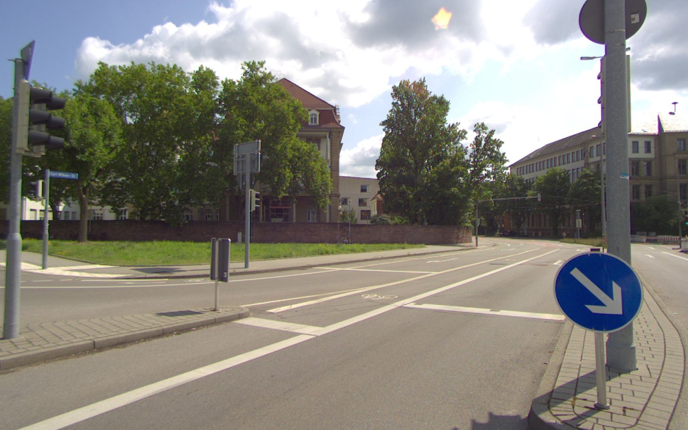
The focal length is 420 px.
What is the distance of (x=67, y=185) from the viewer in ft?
140

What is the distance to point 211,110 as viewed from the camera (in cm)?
4192

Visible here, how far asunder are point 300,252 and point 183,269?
983 cm

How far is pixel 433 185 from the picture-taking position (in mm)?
54601

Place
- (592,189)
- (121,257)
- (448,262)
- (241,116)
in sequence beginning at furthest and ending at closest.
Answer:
(592,189)
(241,116)
(448,262)
(121,257)

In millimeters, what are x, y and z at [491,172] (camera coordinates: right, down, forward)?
(18546, -5222, 54279)

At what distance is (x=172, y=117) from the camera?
46334mm

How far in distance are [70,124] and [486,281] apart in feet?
87.1

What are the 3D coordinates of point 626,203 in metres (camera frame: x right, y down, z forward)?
(52.98, -2.12, 82.52)

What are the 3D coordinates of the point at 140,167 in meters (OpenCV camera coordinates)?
(-22.94, -5.13, 46.73)

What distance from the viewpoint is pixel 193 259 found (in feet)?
58.9

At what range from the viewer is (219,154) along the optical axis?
4164cm

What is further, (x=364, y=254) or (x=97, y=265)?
(x=364, y=254)

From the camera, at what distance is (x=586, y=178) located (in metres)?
78.6

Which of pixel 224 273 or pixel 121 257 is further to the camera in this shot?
pixel 121 257

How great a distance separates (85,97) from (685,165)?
9727 cm

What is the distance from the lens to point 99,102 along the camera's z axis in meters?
30.8

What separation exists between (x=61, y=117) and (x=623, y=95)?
6860 millimetres

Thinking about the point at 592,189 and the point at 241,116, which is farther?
the point at 592,189

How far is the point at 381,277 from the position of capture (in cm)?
1350

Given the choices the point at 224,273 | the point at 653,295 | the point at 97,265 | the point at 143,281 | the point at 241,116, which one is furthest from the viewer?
the point at 241,116

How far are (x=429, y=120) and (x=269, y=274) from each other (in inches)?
1879

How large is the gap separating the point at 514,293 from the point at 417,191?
47.1 meters
